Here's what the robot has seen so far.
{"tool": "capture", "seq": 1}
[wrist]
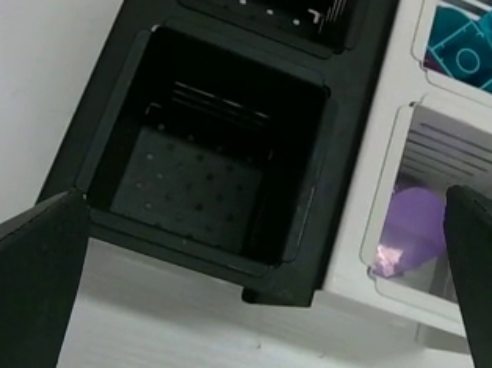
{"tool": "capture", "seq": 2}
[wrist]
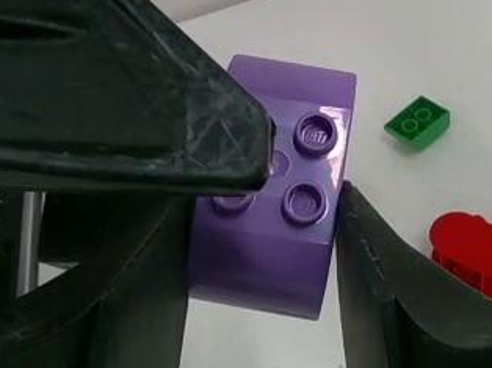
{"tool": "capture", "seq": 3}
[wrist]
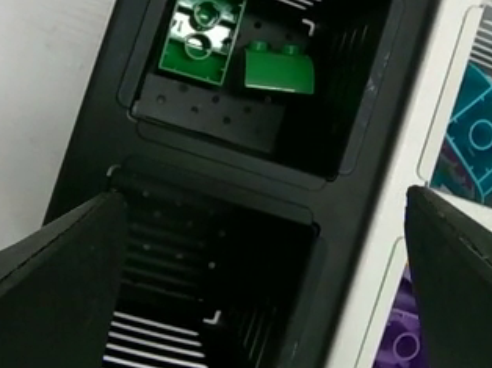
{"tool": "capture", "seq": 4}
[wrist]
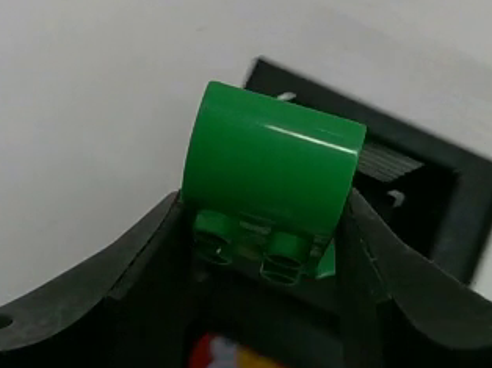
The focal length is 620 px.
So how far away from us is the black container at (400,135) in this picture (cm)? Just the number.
23.5
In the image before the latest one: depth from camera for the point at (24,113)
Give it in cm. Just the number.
32.5
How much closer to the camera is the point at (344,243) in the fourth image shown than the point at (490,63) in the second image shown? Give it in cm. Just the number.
43.8
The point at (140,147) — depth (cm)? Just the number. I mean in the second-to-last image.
20.9
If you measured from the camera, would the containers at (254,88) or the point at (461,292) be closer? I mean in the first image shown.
point at (461,292)
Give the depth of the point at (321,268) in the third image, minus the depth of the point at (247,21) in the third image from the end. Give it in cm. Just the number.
-46.8
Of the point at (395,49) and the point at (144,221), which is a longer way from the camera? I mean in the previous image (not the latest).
point at (144,221)
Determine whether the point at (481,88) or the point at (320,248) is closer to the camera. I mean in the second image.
point at (320,248)
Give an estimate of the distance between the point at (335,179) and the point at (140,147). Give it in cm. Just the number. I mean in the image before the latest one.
7.0
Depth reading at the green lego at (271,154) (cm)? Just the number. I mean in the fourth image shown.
12.0
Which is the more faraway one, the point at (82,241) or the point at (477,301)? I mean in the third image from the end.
point at (82,241)
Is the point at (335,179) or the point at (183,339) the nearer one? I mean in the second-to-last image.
point at (335,179)
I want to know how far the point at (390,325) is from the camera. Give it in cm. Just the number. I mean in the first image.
37.2
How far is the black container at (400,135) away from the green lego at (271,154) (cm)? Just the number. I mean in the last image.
12.8
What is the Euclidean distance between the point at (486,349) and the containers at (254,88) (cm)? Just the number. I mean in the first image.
17.6
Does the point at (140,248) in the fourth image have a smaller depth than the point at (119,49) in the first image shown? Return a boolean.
true
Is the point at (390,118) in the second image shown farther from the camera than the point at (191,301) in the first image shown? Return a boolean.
true
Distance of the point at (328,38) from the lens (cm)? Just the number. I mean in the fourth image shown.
37.3
